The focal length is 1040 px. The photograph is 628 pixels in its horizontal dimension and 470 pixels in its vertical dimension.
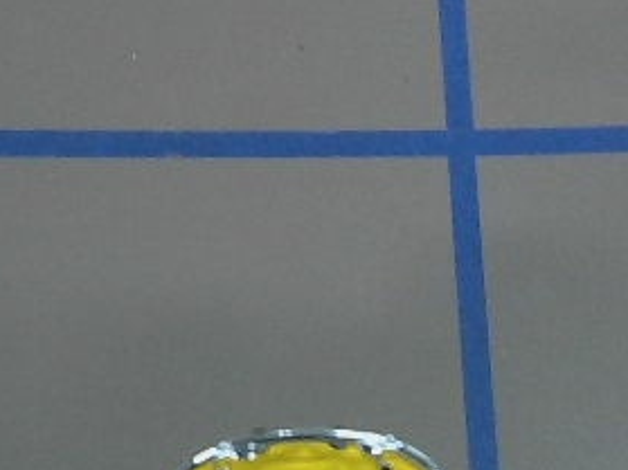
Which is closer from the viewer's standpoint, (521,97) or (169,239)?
(169,239)

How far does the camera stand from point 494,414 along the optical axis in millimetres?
360

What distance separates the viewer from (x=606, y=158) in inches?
15.18

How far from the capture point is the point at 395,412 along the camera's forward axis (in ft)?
1.166

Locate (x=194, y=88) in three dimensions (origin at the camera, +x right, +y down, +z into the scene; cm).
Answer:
(-4.3, -5.2, 36.9)

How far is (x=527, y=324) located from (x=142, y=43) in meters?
0.168

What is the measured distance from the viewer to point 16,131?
1.165 feet

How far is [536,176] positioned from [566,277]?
3.8 centimetres

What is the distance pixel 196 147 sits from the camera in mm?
363

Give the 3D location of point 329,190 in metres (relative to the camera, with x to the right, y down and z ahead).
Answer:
(0.005, -0.016, 0.368)

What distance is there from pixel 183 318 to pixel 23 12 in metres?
0.124

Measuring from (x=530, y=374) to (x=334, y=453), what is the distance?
22.4cm

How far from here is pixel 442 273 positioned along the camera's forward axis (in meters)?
0.368

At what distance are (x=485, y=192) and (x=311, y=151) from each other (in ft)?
0.208

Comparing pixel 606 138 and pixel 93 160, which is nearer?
pixel 93 160

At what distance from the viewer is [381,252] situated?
366 millimetres

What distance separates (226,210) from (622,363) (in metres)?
0.148

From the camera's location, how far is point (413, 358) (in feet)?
1.181

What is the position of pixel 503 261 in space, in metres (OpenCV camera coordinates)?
(0.066, 0.010, 0.371)

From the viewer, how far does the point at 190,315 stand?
35.1 centimetres
